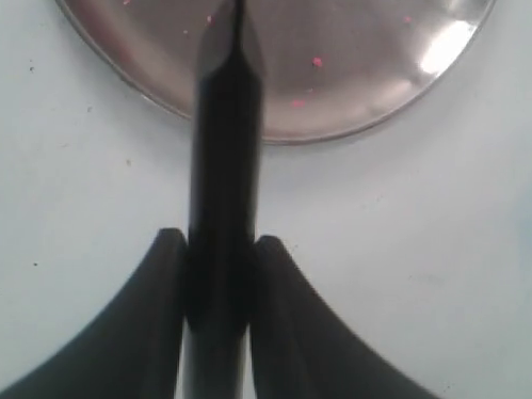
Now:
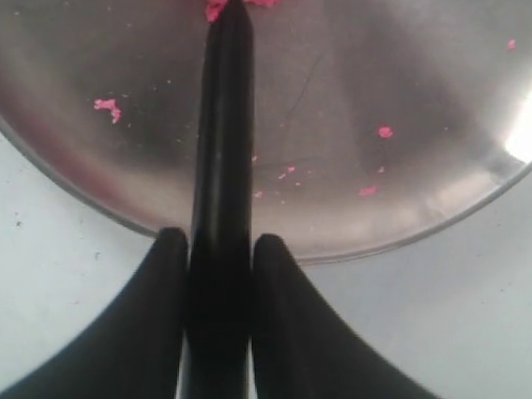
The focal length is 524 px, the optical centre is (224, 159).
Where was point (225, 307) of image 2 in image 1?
on the gripper
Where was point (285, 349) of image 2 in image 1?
on the gripper
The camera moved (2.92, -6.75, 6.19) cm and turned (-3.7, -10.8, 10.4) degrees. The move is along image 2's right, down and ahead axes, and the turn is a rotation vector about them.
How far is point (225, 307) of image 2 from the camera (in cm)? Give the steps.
In image 1: it moves with the camera, so can't triangulate
Depth by eye ≈ 9.9 cm
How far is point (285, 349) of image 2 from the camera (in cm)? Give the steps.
In image 1: it moves with the camera, so can't triangulate
Depth by eye ≈ 7.6 cm
